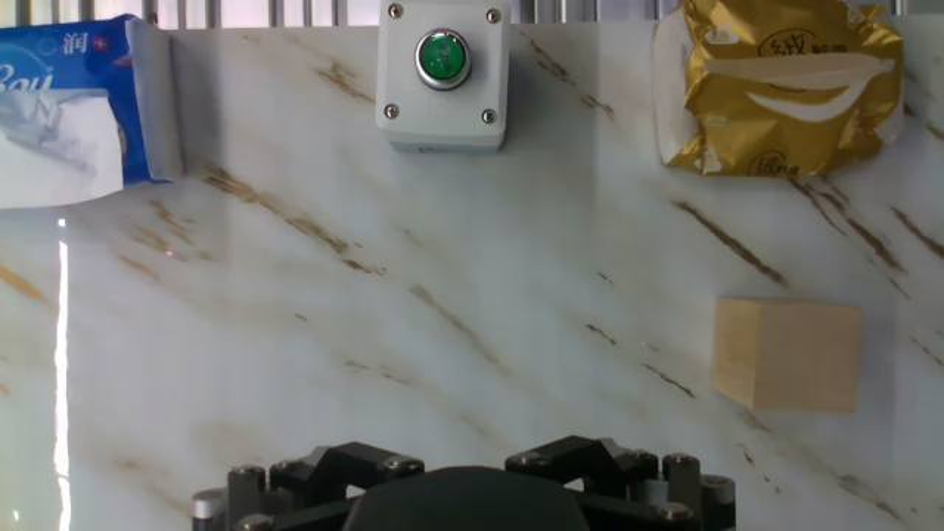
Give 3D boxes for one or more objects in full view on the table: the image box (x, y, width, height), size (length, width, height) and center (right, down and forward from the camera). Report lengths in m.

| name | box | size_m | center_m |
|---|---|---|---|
| wooden block | [712, 298, 151, 115] | [0.062, 0.059, 0.060] | [0.181, 0.050, 0.396] |

